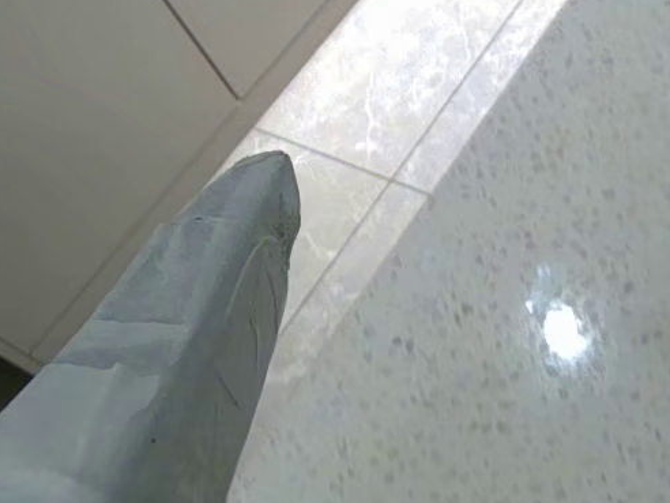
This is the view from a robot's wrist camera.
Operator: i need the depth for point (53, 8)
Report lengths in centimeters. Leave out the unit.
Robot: 127.5
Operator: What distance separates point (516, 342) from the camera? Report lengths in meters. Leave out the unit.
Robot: 0.270
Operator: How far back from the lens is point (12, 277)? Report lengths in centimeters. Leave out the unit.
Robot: 137.4
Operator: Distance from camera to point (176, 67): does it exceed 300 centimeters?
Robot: nope
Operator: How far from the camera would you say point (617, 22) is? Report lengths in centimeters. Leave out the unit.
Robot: 32.0
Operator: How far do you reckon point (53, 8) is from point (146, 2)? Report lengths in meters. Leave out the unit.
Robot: 0.143
